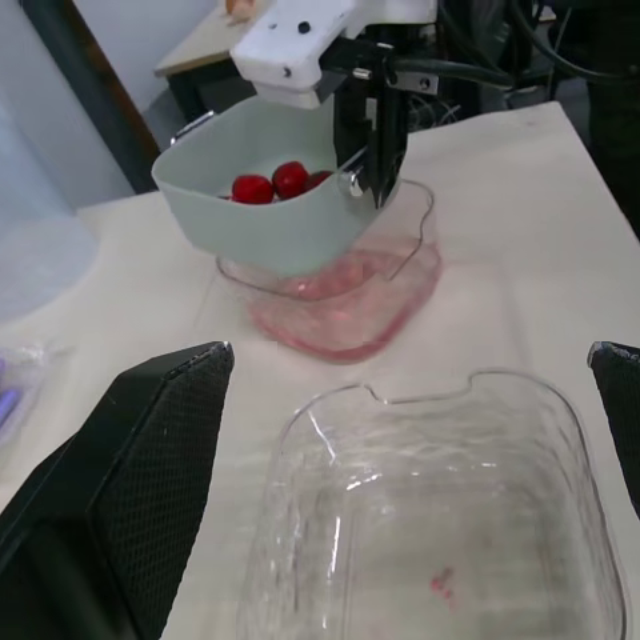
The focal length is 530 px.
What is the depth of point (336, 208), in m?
0.297
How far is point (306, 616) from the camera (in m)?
0.269
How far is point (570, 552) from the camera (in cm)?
26.7
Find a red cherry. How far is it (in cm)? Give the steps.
Position in the image: (290, 176)
Edge pixels: (275, 187), (306, 172)
Apparent size = √((306 - 275)² + (187 - 172)²) = 34 px
True size ≈ 2.4 cm
Distance = focal length × true size / apparent size = 530 × 2.4 / 34 = 37.4 cm
